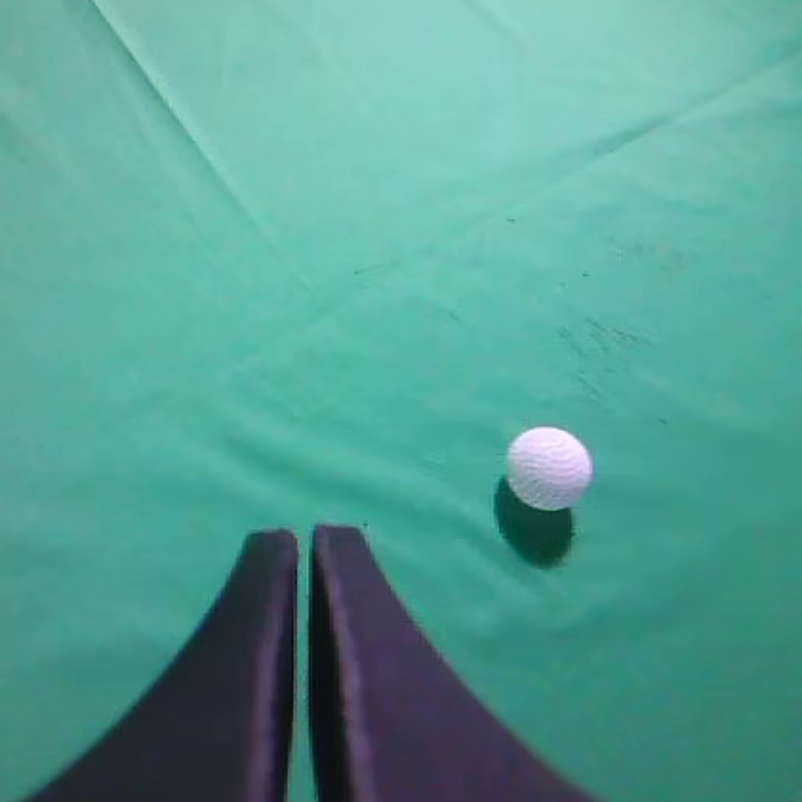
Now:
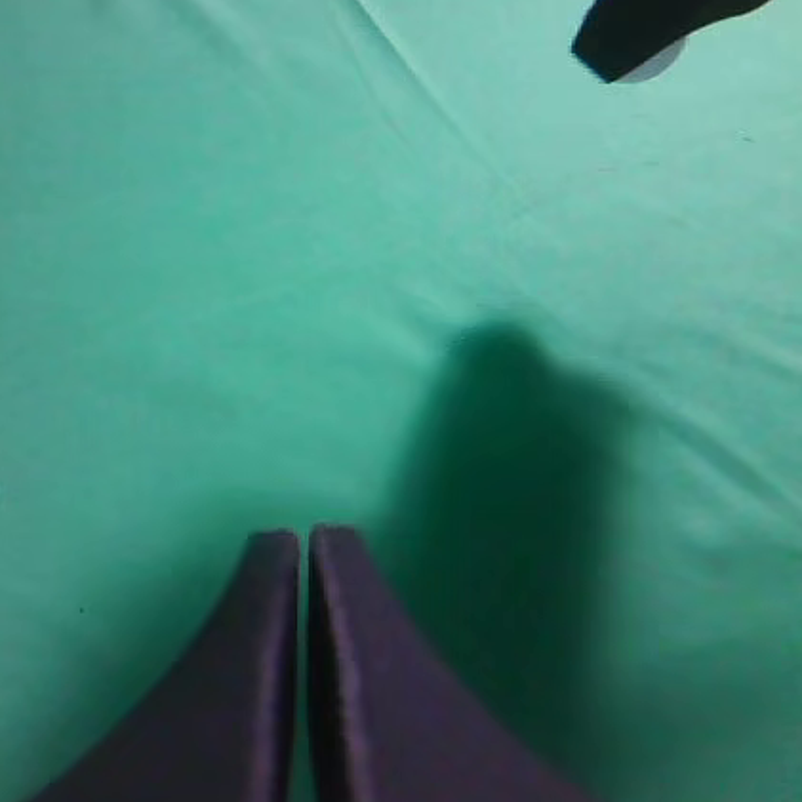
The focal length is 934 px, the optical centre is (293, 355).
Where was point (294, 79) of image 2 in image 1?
[89, 172]
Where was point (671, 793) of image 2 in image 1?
out of view
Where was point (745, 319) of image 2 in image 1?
[510, 409]
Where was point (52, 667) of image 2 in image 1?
out of view
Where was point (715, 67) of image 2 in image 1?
[481, 140]
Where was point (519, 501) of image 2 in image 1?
hidden
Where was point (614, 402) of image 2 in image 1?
[406, 507]
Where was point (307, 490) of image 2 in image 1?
[145, 636]
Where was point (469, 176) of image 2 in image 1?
[269, 277]
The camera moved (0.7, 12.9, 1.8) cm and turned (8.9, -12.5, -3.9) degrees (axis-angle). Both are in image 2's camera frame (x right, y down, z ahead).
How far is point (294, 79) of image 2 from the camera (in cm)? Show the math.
Same point in image 1: (89, 172)
Lens distortion: small
With the camera's turn undone = (89, 172) rotated by (-8.9, 12.5, 3.9) degrees = (305, 316)
Shift in y = 316 − 79 = 237 px
Pixels from centre = 316 − 355 = -39 px
Depth = (focal length × move down − pixels from centre × move ahead) / shift = (934 × 12.9 − (-39) × 1.8) / 237 = (12048.6 − (-70.2)) / 237 = 12118.8 / 237 = 51.1 cm
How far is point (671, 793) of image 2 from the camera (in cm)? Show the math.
Same point in image 1: out of view, so can't triangulate
Estimated depth ≈ 31.6 cm
